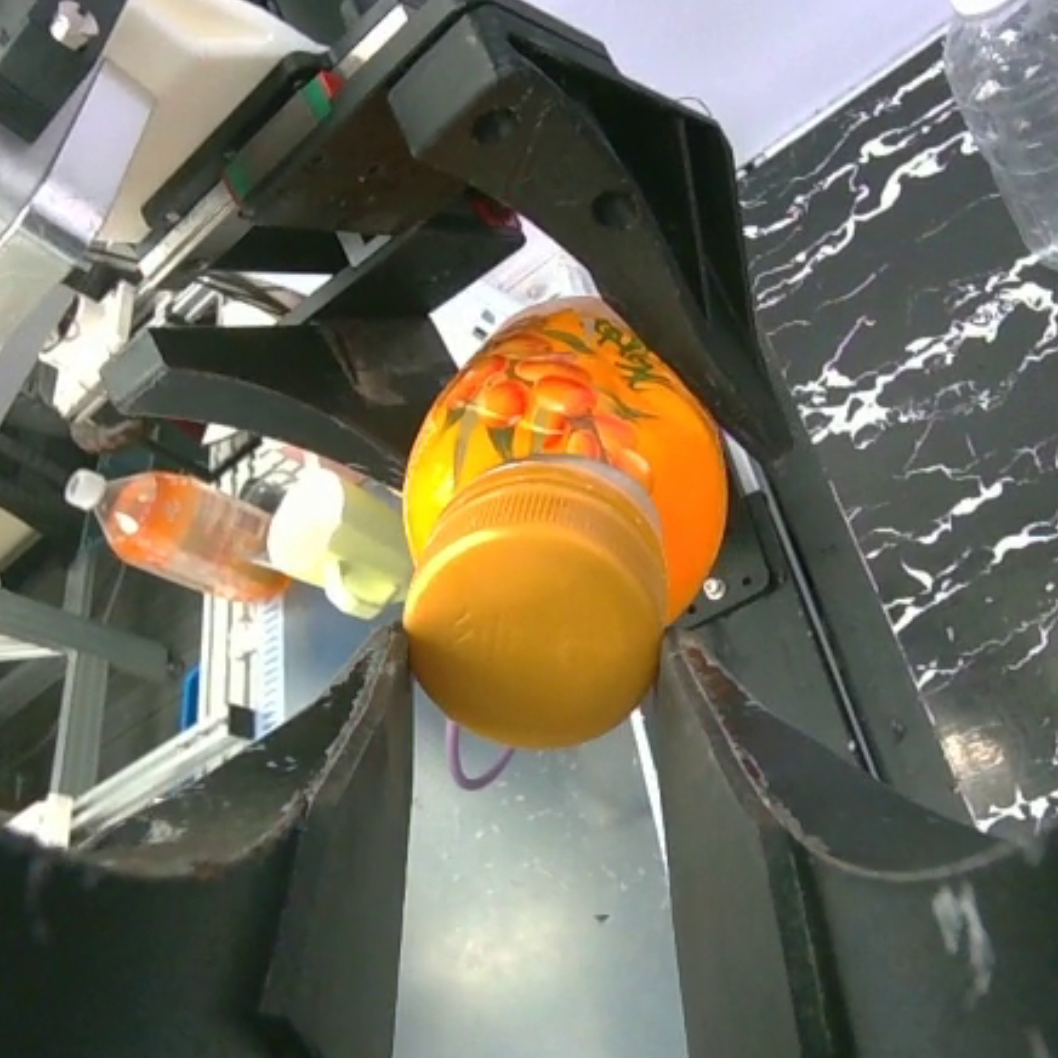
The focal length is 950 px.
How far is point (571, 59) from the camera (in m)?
0.16
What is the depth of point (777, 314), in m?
0.66
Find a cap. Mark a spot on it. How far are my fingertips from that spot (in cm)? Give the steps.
Where the fingertips would meet: at (541, 641), depth ≈ 14.9 cm
Cap: at (539, 600), depth ≈ 13.3 cm
Forward = object depth − fingertip depth = 13.3 − 14.9 = -1.6 cm
Right of the fingertips ≈ 0.0 cm
Down from the fingertips ≈ -0.8 cm
Distance = √(forward² + right² + down²) = √((-1.6)² + 0.0² + (-0.8)²) = 1.8 cm
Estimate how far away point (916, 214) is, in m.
0.63
